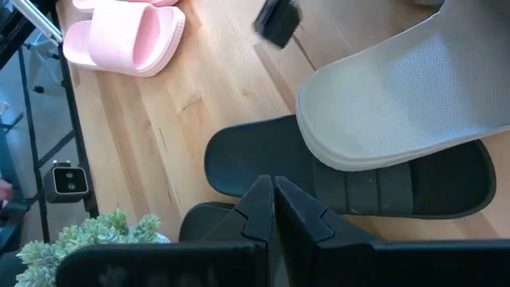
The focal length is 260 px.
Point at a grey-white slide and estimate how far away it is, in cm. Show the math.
Location: (409, 99)
Edges: (395, 36), (431, 153)
Span in the image = sqrt((431 - 395)^2 + (153 - 36)^2) = 122 px
True span ≈ 8.5 cm
Distance = focal length * true span / span in the image = 260 * 8.5 / 122 = 18.1 cm
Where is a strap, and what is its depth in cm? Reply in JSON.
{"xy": [117, 16], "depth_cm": 34.9}
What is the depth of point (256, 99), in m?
0.299
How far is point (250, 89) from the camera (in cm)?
30.5
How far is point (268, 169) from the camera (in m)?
0.248
